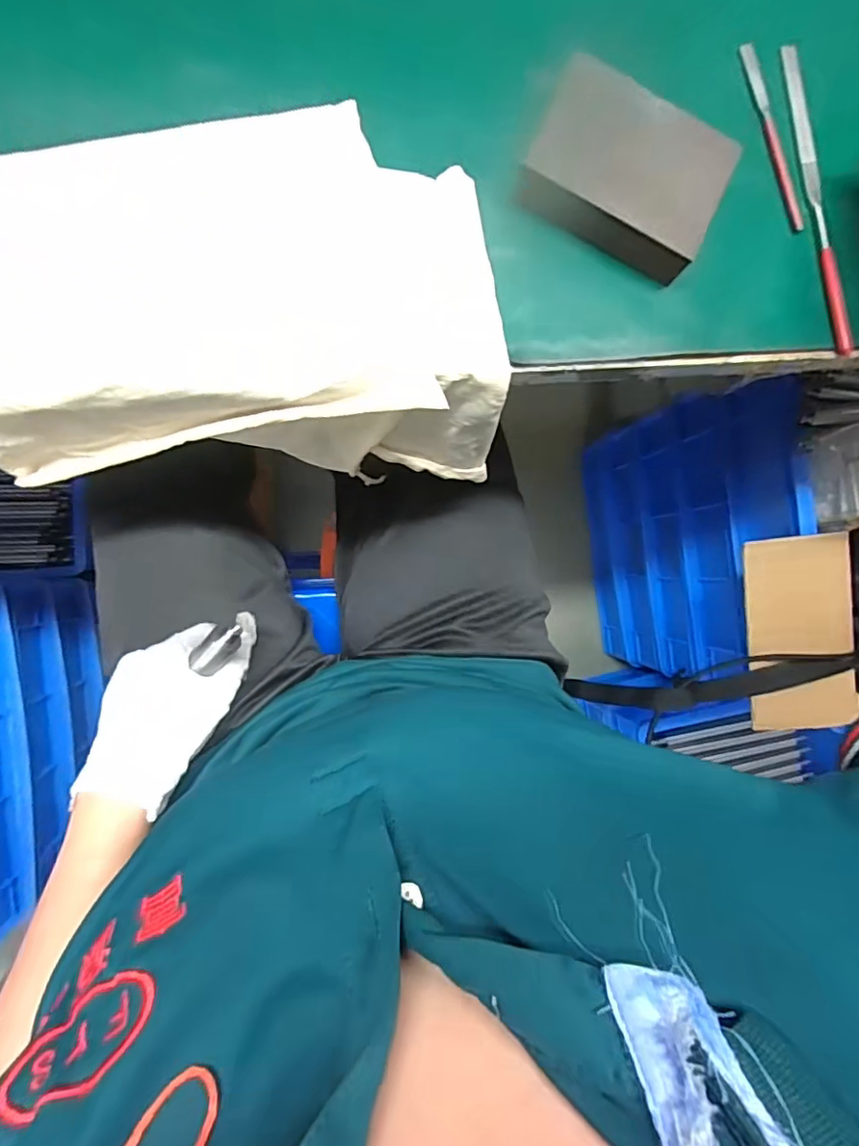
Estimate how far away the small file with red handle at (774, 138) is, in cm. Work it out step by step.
Edge pixels: (744, 44), (798, 233)
Real size ≈ 11.1 cm
Size in the image = √((798 - 744)² + (233 - 44)²) = 197 px
Focal length ≈ 560 px
Distance from the camera = focal length · real size / size in the image = 560 · 11.1 / 197 = 31.6 cm
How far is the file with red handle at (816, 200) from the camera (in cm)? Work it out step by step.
Edge pixels: (785, 46), (846, 355)
Real size ≈ 17.7 cm
Size in the image = √((846 - 785)² + (355 - 46)²) = 315 px
Distance from the camera = focal length · real size / size in the image = 560 · 17.7 / 315 = 31.5 cm
